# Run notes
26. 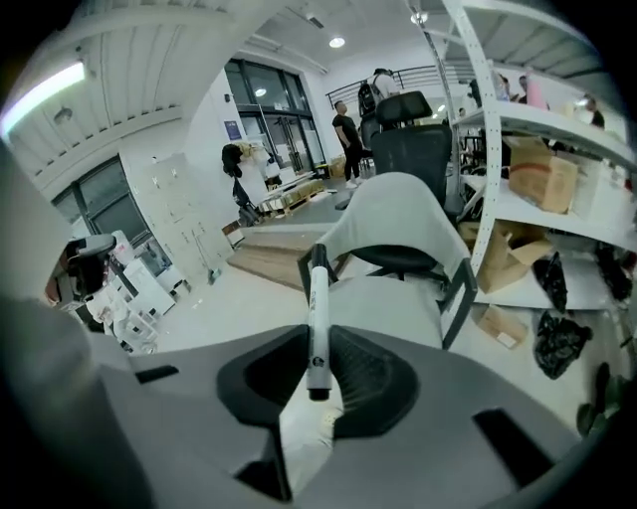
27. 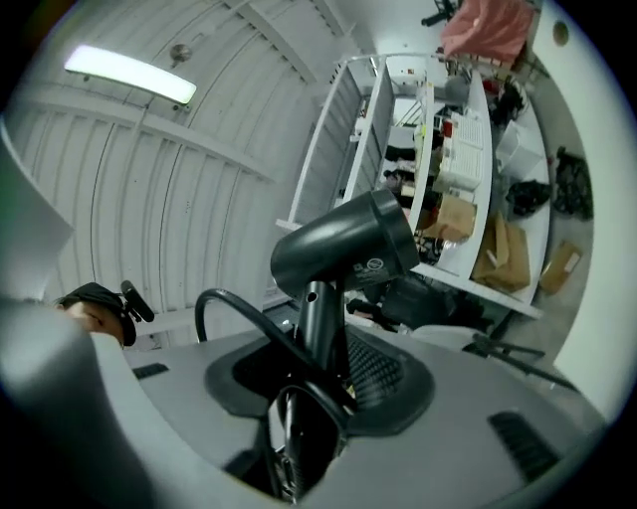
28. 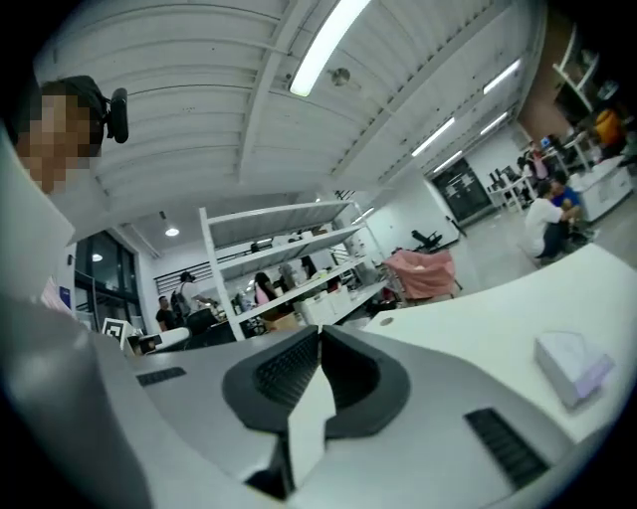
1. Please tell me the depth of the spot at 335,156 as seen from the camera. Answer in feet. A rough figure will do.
8 feet
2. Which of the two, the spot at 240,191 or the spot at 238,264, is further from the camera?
the spot at 240,191
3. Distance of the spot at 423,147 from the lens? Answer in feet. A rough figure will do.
8 feet
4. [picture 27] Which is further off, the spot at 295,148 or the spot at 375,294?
the spot at 295,148
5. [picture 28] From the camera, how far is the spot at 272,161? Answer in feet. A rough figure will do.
7 feet
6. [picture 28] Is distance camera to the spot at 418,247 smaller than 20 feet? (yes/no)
yes
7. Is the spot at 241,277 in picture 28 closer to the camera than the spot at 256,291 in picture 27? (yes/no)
yes
